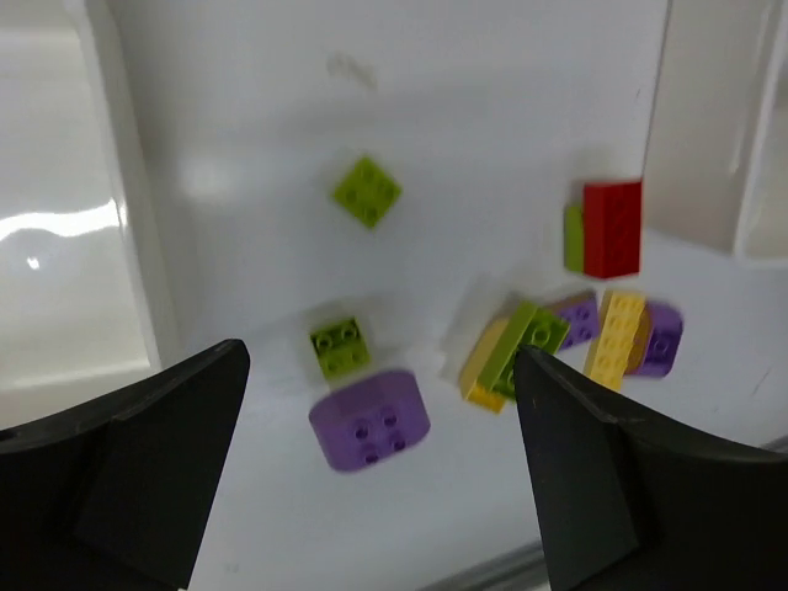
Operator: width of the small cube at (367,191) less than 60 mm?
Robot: Yes.
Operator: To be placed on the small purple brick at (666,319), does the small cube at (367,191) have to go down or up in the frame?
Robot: Down.
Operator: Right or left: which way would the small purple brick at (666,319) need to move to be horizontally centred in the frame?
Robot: Left.
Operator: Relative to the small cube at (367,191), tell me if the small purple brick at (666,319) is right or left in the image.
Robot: Right.
